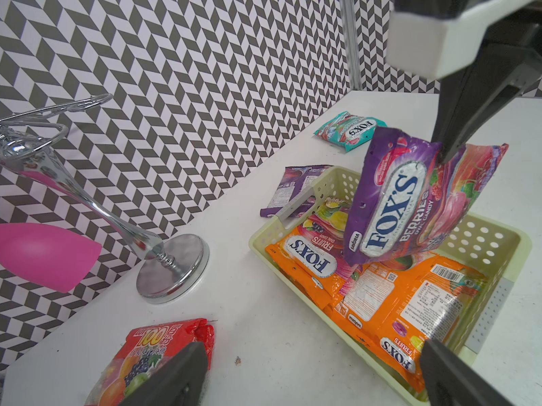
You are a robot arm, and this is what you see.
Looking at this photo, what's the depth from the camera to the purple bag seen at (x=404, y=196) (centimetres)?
Around 18.3 cm.
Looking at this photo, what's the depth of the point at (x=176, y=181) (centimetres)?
Around 60.3 cm.
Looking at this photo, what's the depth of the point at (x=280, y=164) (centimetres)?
Around 65.8 cm.
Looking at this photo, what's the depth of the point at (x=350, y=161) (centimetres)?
Around 54.5 cm.
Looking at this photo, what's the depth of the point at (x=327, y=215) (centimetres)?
Around 39.6 cm.
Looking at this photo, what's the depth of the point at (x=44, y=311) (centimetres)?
Around 51.9 cm.
